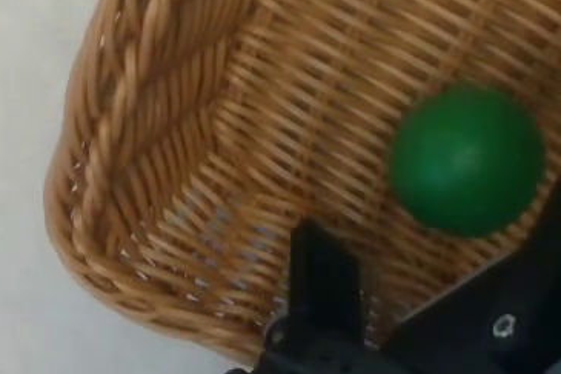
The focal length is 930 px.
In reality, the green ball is 4.2 centimeters wide.
